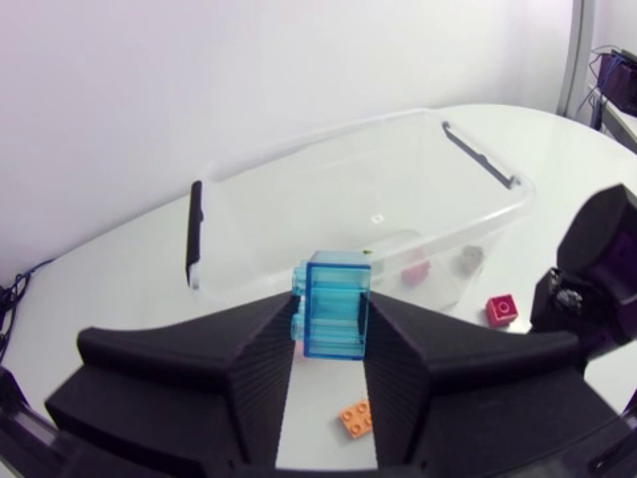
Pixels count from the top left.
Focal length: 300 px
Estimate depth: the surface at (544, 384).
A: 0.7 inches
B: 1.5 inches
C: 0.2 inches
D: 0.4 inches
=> B: 1.5 inches
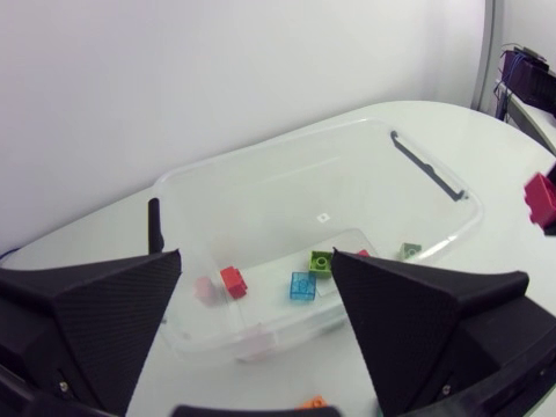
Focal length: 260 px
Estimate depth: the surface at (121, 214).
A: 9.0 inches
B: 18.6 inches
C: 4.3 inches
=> B: 18.6 inches
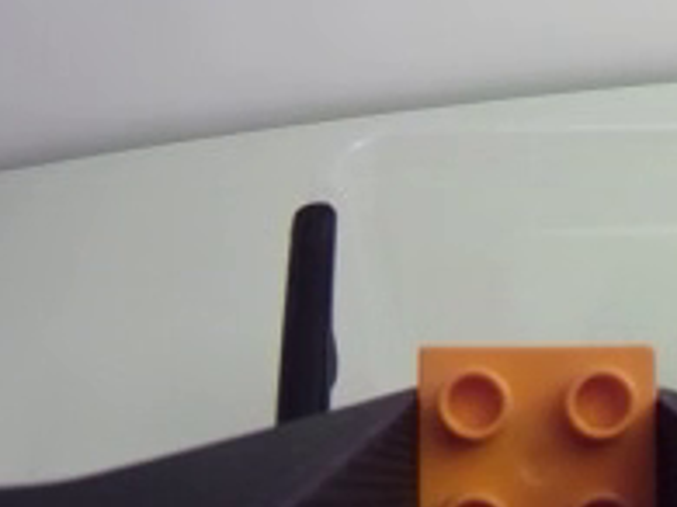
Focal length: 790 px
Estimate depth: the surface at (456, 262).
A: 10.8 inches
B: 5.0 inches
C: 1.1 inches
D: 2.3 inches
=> A: 10.8 inches
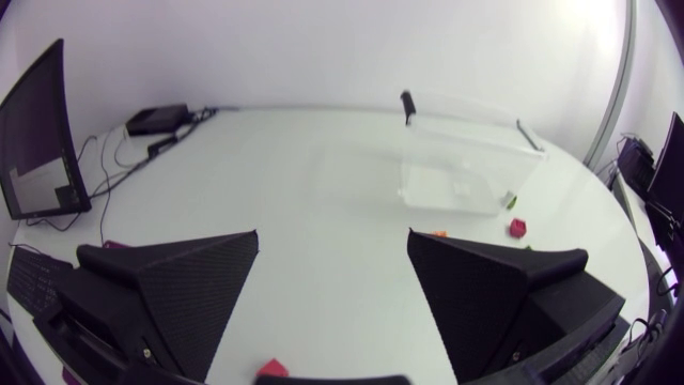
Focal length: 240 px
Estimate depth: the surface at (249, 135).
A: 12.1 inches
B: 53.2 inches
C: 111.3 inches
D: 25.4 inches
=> D: 25.4 inches
